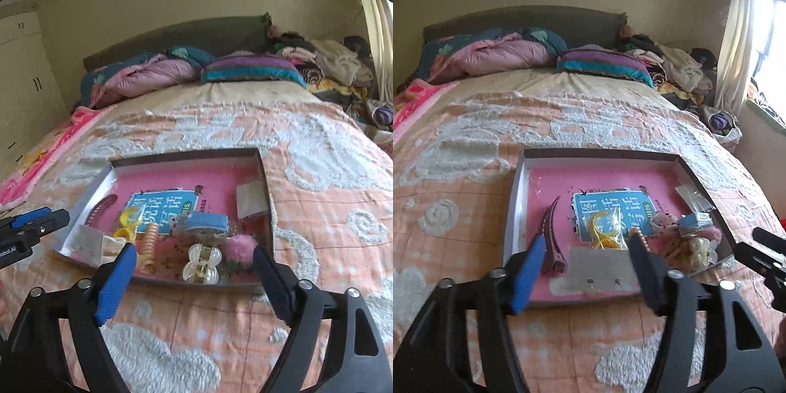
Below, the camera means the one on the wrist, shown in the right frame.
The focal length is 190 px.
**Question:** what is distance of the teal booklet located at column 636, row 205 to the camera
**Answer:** 27.5 centimetres.

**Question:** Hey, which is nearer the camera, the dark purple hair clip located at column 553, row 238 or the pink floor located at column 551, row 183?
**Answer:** The dark purple hair clip.

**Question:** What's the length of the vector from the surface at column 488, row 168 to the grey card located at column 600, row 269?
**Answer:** 25.1 centimetres.

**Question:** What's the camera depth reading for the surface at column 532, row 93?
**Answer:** 56.4 centimetres.

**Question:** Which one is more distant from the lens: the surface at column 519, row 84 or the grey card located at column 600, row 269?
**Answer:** The surface at column 519, row 84.

